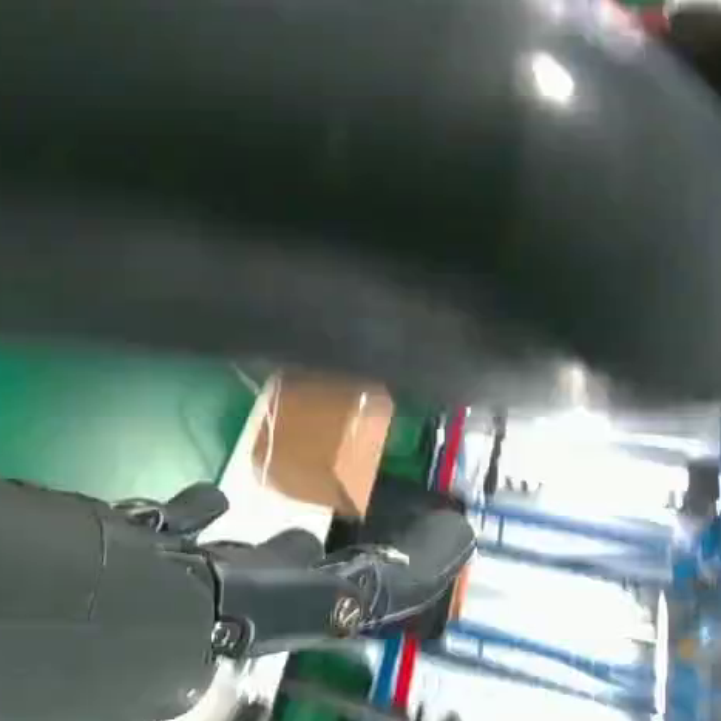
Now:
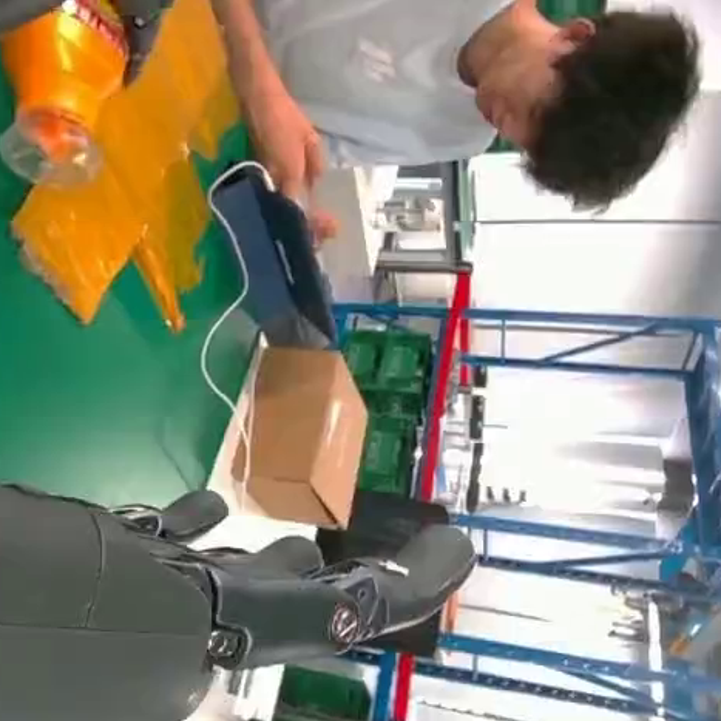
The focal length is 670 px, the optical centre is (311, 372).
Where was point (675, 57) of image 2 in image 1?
out of view
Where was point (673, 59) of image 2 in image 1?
out of view
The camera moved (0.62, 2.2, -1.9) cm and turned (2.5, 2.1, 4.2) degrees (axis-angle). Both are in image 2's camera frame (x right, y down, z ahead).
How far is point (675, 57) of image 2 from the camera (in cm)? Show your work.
Match in image 1: out of view, so can't triangulate
Estimated depth ≈ 68.5 cm
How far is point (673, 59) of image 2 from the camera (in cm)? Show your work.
Match in image 1: out of view, so can't triangulate
Estimated depth ≈ 68.5 cm
